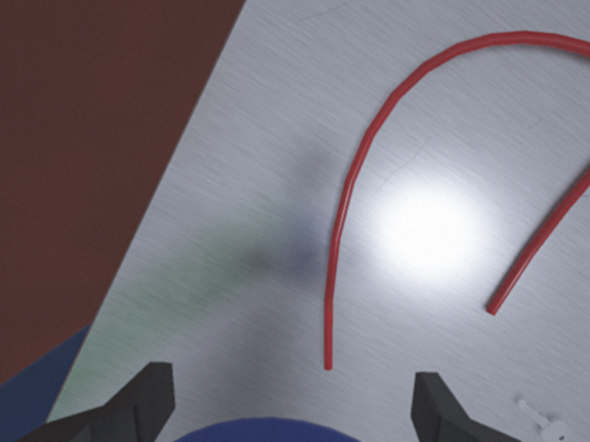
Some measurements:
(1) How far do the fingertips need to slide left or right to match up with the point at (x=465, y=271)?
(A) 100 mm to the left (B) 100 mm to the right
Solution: (B)
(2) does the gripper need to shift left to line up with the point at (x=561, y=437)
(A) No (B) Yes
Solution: (A)
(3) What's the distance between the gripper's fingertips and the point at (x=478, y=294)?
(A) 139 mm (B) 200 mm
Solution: (A)
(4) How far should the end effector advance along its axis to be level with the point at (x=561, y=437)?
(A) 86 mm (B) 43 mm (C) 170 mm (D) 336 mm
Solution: (A)
